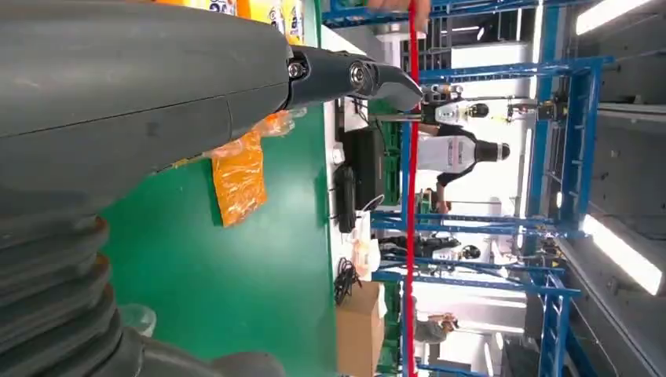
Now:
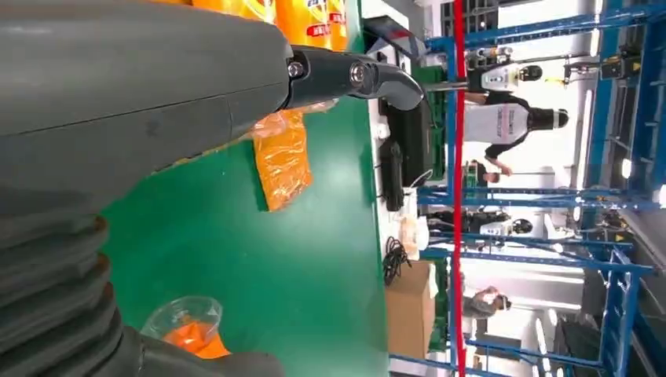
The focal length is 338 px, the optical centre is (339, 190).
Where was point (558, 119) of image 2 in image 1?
[501, 152]
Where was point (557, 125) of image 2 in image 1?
[500, 157]
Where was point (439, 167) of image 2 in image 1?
[394, 193]
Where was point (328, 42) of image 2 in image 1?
hidden
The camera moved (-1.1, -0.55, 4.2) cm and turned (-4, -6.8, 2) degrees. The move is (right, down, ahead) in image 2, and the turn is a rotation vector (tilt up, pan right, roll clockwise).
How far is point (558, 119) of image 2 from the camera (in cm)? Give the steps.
Match in image 1: (501, 152)
Lens distortion: small
Without the rotation = (501, 152) rotated by (4, 6.8, -2) degrees = (554, 118)
Parallax in x = 554 - 558 = -4 px, too small to triangulate
Depth ~ 241.1 cm
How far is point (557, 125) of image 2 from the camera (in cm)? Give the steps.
Match in image 1: (500, 157)
Lens distortion: small
Without the rotation = (500, 157) rotated by (4, 6.8, -2) degrees = (553, 123)
Parallax in x = 553 - 557 = -4 px, too small to triangulate
Depth ~ 241.7 cm
